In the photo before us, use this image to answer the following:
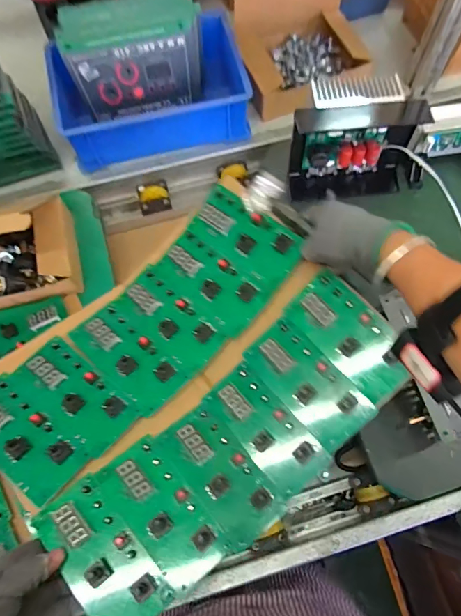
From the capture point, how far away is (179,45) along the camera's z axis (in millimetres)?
677

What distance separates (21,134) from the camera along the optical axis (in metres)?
0.62

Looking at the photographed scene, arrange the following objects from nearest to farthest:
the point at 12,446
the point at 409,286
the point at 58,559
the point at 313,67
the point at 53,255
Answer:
the point at 409,286 < the point at 58,559 < the point at 12,446 < the point at 53,255 < the point at 313,67

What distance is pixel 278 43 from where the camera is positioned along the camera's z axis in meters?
0.76

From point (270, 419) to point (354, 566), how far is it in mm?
1001

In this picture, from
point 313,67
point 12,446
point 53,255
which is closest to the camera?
point 12,446

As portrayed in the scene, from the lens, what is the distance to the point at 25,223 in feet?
1.64

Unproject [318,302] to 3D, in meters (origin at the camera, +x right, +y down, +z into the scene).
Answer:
(0.091, -0.005, 0.409)

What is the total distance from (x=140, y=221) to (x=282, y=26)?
413 mm

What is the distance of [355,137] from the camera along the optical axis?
57.5 cm

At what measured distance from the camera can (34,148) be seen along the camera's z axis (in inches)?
25.04

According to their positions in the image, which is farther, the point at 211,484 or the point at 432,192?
the point at 432,192

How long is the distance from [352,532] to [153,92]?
73.5 centimetres

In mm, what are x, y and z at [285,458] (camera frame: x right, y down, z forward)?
(56, 150, 387)

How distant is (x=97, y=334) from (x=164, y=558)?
0.24m

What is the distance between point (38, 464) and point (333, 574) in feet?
3.47

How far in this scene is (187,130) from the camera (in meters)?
0.70

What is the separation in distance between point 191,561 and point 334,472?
0.996 ft

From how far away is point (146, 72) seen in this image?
0.69m

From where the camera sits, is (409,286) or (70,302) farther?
(70,302)

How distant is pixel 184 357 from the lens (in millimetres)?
447

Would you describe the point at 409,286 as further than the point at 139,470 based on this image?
No

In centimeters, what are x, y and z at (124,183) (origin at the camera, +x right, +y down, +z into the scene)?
(-17.9, -20.9, 71.8)
